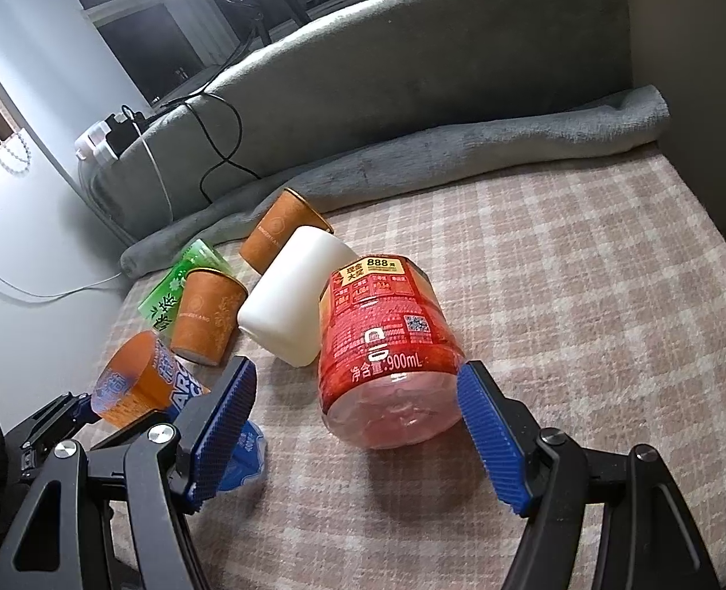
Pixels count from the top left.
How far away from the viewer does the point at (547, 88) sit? Around 29.0 centimeters.
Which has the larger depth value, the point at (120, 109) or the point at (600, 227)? The point at (120, 109) is further away.
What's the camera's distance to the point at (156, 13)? 69.6 centimeters or so.
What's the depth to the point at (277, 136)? Looks like 38.8 centimeters.
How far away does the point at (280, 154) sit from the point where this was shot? Estimated at 40.9 centimeters.
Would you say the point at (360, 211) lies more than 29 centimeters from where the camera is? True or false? true
